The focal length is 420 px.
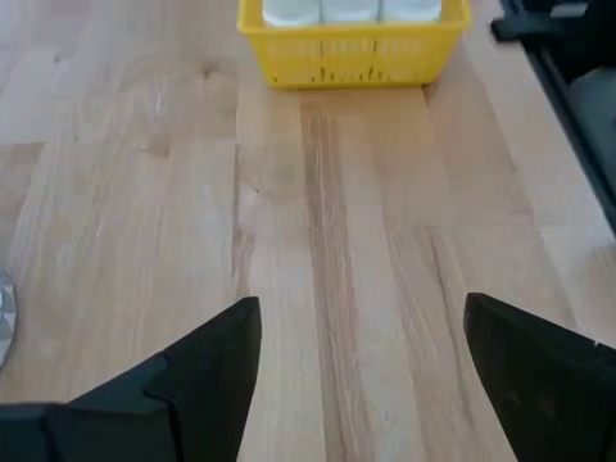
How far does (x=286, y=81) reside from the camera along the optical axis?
31.7 cm

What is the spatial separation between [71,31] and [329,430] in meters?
0.390

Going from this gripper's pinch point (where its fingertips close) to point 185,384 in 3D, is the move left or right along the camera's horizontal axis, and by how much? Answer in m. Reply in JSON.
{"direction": "left", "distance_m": 0.032}

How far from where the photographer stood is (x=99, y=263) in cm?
25.2

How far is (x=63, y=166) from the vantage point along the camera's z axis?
292 millimetres

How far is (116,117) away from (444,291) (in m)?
0.264

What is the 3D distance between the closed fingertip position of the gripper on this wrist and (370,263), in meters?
0.136

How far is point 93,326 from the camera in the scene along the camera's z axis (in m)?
0.232

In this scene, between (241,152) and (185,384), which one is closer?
(185,384)

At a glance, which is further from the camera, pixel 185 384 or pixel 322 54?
pixel 322 54

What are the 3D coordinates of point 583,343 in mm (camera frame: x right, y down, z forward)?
(50, 20, 73)

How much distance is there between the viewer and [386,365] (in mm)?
213

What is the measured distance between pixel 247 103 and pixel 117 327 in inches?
7.17

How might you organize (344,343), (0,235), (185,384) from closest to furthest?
(185,384)
(344,343)
(0,235)

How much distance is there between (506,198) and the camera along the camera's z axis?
0.858 feet

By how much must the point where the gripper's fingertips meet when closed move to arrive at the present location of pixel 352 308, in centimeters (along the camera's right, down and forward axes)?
(1.1, 2.3, 12.0)

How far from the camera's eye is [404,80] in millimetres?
312

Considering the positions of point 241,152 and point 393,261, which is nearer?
point 393,261

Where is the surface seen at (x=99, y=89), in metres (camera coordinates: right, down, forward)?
(-0.164, -0.111, 0.331)

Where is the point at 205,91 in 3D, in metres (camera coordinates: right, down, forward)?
(-0.079, -0.108, 0.325)

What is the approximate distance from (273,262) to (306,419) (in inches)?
3.46

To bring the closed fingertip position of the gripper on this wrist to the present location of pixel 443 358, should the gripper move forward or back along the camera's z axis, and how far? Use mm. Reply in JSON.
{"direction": "forward", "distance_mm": 104}

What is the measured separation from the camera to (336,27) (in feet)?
0.888

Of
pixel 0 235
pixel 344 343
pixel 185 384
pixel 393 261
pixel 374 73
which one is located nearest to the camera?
pixel 185 384

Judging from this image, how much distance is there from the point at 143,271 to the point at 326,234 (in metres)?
0.111

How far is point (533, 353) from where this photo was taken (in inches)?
2.95

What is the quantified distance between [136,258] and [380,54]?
0.694 ft
